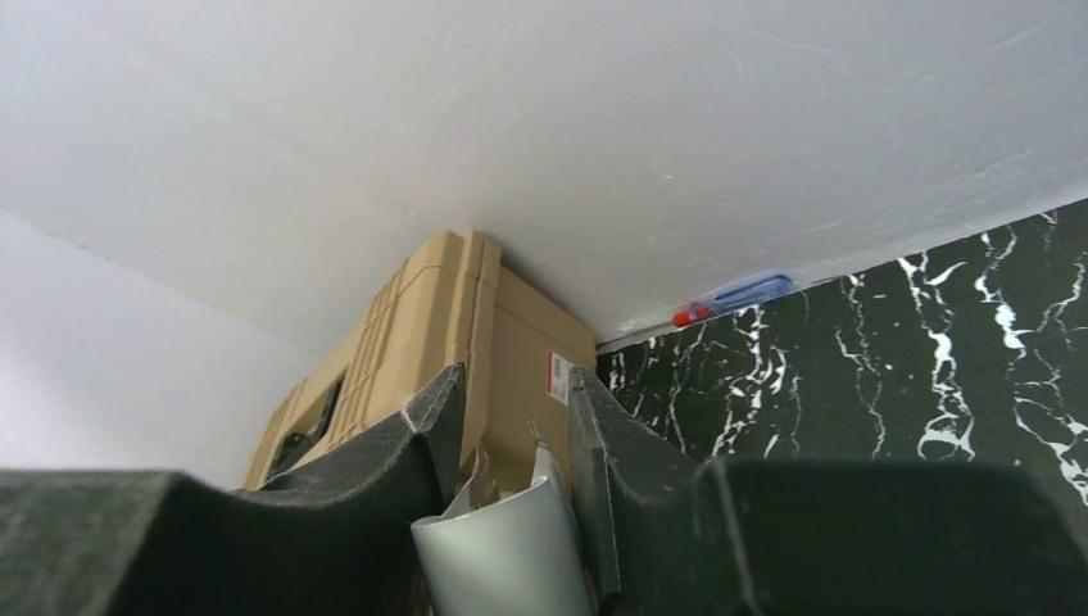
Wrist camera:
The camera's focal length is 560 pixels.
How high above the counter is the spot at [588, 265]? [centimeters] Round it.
9 cm

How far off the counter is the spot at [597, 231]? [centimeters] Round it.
11 cm

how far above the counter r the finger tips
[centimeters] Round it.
27 cm

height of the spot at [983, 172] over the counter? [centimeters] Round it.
3 cm

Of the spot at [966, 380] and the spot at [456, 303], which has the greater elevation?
the spot at [456, 303]

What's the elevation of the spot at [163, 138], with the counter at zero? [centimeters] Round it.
46 cm

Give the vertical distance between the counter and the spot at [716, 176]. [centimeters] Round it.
11 cm

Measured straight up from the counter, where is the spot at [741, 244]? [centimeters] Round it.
4 cm

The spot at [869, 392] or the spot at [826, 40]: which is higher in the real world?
the spot at [826, 40]

